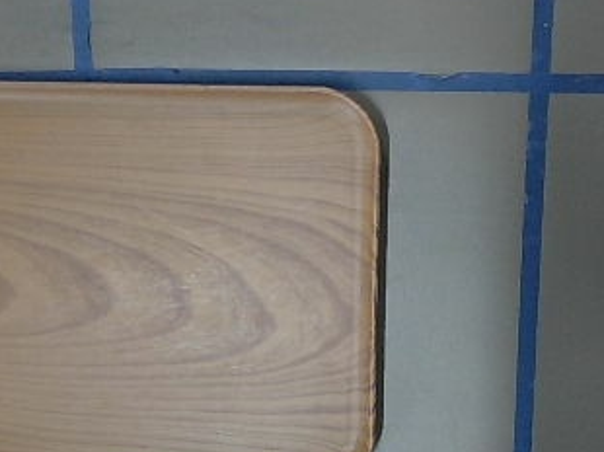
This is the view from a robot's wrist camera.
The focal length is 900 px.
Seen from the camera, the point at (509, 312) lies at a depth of 0.48m.
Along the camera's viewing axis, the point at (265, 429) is 0.51m out.
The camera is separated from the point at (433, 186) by 0.47m.
